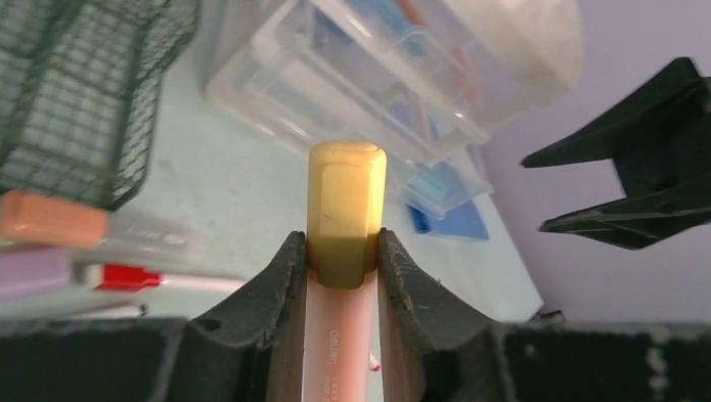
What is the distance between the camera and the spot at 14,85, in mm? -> It's roughly 255 millimetres from the lens.
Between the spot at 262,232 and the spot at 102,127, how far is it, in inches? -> My estimate is 5.4 inches.
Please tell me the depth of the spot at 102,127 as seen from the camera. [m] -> Roughly 0.287 metres.
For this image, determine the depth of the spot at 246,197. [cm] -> About 35.6 centimetres.
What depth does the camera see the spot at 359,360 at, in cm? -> Looks like 14.5 centimetres.
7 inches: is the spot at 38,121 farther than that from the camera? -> yes
